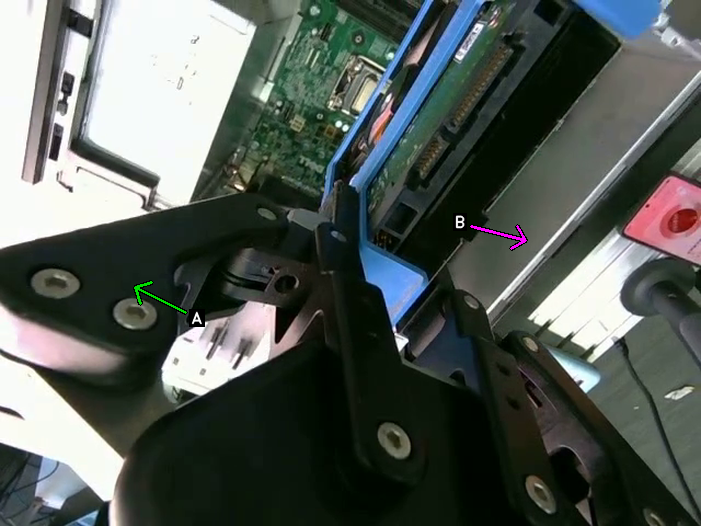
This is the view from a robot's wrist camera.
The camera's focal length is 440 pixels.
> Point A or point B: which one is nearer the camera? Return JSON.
{"estimate": "point A"}
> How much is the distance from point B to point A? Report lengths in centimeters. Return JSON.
{"estimate_cm": 31.7}
